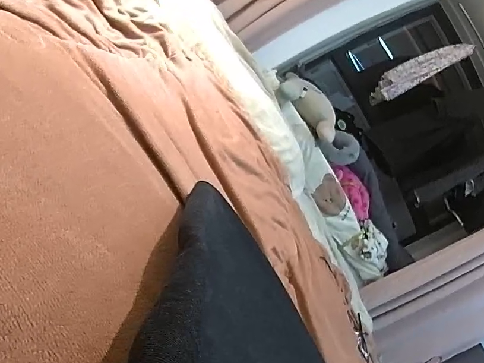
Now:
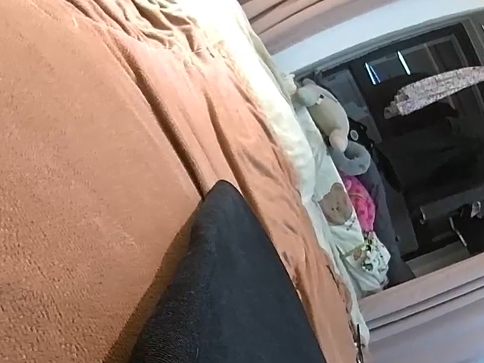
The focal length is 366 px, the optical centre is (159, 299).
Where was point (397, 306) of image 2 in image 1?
[399, 292]
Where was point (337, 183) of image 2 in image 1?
[328, 174]
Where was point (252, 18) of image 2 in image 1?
[229, 17]
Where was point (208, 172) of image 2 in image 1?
[186, 176]
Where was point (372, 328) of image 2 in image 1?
[375, 316]
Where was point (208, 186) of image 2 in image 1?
[186, 189]
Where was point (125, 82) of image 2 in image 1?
[95, 96]
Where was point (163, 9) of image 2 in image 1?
[134, 19]
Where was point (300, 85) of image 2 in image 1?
[283, 79]
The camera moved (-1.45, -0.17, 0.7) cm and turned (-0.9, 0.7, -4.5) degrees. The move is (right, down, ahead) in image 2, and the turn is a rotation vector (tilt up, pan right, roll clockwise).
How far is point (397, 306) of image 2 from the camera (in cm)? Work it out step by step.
Match in image 1: (399, 292)
Lens distortion: too large to triangulate
Depth by eye ≈ 152.4 cm
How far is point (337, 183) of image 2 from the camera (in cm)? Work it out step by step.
Match in image 1: (328, 174)
Lens distortion: too large to triangulate
Depth by eye ≈ 151.3 cm
